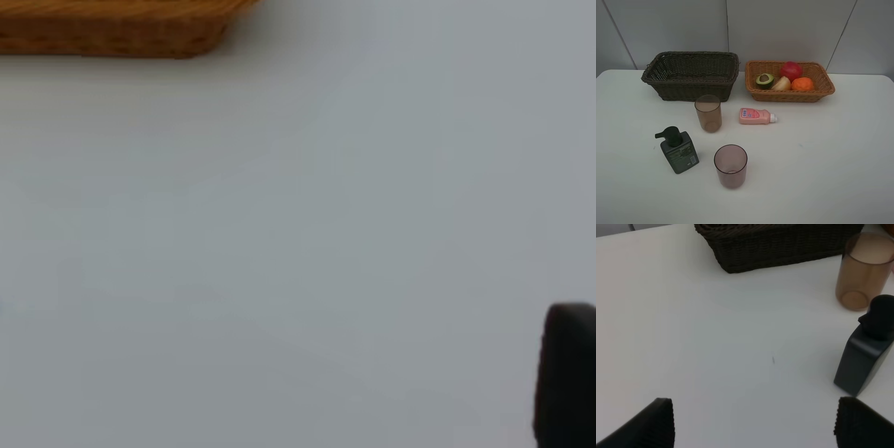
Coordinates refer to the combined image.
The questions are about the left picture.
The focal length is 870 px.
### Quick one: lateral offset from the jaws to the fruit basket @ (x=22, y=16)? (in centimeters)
8.7cm left

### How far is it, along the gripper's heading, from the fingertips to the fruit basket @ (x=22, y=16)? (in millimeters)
379mm

